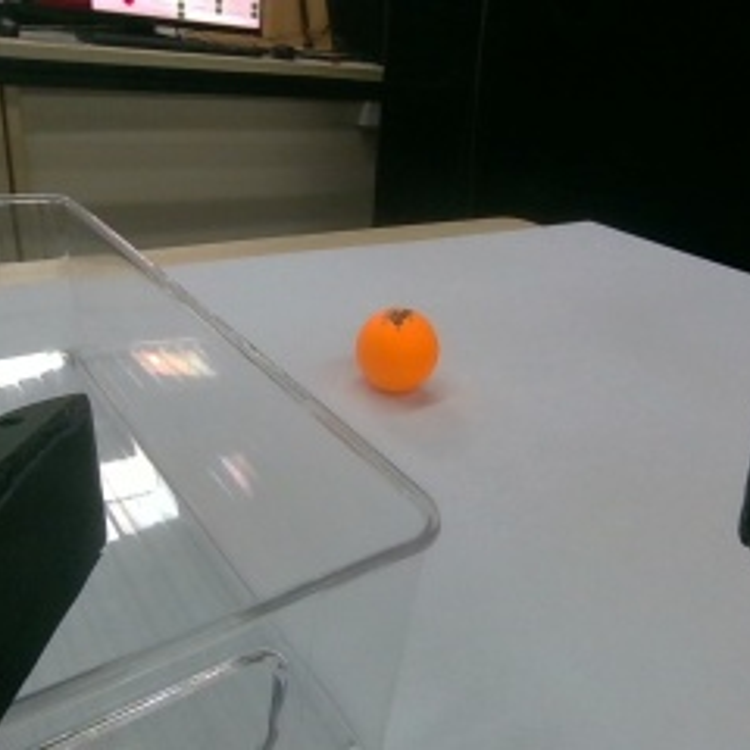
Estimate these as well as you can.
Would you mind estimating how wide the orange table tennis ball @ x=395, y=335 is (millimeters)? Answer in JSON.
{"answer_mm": 36}

